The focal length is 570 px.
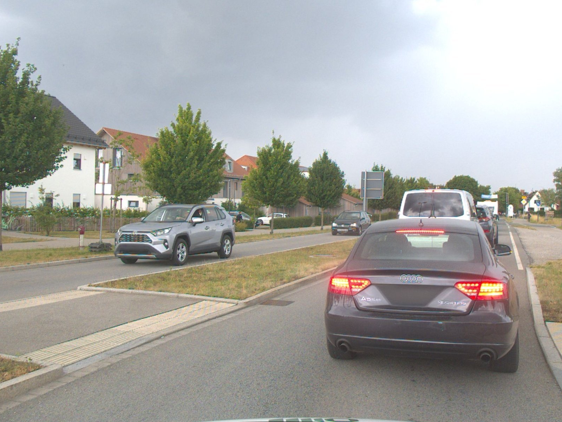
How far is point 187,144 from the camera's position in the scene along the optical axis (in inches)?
1183

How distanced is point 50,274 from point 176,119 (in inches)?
713

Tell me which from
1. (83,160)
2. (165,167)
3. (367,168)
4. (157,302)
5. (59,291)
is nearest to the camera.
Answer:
(157,302)

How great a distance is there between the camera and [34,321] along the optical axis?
758 cm

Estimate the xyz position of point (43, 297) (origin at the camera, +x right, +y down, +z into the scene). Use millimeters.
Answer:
(-3943, 1369, 9424)

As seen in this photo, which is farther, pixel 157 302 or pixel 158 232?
pixel 158 232

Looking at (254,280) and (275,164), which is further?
(275,164)

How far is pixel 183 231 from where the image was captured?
15531 mm

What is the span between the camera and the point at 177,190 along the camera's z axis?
29.8 metres

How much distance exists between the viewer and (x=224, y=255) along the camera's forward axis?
1787cm

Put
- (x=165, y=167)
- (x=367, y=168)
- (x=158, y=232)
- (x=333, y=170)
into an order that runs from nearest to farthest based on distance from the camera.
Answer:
(x=158, y=232) < (x=165, y=167) < (x=333, y=170) < (x=367, y=168)

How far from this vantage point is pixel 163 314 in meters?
8.17

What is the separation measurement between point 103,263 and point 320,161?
3821 centimetres

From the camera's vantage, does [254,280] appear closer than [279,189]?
Yes

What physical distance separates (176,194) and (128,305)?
69.1 ft

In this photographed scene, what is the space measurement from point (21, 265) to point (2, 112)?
6.52 metres

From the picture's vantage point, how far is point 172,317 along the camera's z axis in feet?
26.3

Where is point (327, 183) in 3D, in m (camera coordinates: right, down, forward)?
(4.25, -2.34, 51.51)

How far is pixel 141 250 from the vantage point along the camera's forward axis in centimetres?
1488

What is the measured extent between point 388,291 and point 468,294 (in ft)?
2.15

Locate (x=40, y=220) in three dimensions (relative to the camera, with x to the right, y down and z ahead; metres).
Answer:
(-13.51, 0.50, 31.99)

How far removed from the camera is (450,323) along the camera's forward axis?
461cm

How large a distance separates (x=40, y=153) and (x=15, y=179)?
130cm
